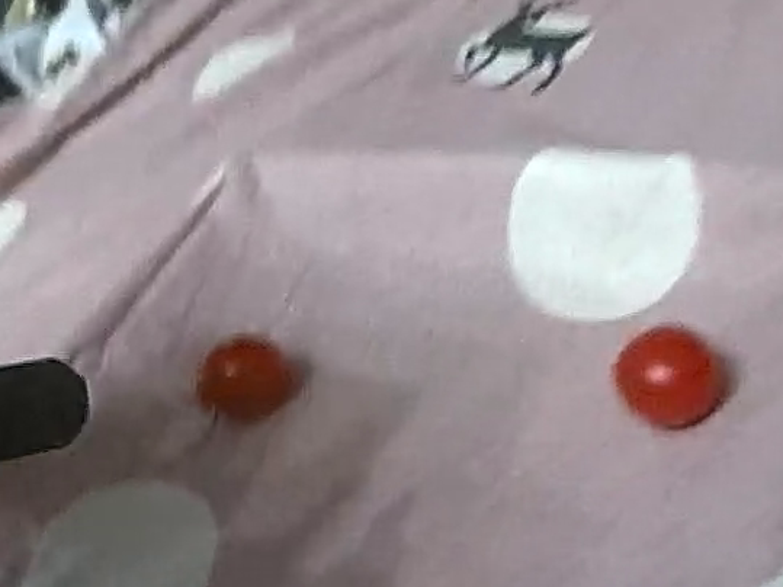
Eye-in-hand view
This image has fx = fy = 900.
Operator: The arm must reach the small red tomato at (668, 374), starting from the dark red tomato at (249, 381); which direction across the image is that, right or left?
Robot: right
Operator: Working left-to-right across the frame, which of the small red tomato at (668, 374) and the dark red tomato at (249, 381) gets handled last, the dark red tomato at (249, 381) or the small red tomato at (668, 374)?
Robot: the small red tomato
